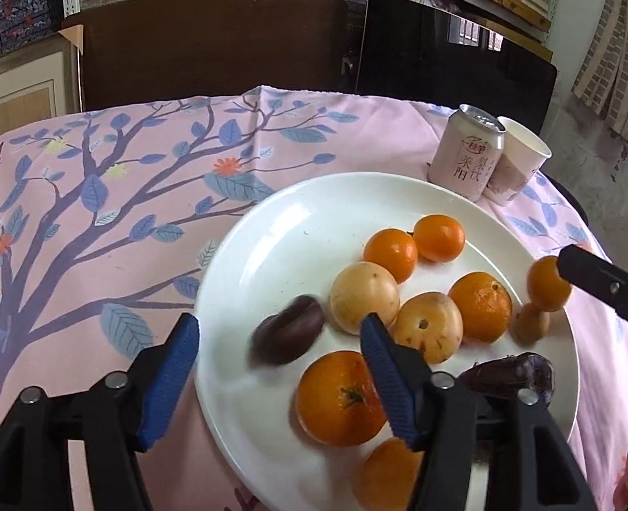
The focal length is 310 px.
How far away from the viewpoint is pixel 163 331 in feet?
0.54

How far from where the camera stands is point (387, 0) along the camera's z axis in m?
0.67

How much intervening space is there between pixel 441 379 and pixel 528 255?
0.20 metres

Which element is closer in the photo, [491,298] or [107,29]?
[491,298]

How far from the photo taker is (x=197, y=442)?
12.8 cm

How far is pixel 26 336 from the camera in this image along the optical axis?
0.433 feet

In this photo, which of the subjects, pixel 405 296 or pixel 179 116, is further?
pixel 179 116

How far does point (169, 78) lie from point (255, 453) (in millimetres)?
972

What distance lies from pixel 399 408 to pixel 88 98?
1070 millimetres

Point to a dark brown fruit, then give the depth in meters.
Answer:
(287, 330), 0.141 meters

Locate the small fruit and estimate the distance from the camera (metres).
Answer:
[530, 325], 0.180 metres

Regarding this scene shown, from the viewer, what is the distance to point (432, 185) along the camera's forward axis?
0.811 ft

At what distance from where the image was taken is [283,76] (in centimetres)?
85.7

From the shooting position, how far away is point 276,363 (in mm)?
146

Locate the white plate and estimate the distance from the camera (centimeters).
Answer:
(284, 232), 20.4 centimeters

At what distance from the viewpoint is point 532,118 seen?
104.8 cm

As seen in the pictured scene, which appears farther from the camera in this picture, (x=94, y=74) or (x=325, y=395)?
(x=94, y=74)

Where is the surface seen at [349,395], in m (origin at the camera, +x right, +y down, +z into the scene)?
(0.016, 0.056, 0.117)

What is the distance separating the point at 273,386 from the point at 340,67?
99.8cm

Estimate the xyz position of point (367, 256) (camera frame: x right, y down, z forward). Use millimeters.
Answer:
(34, 0, 195)
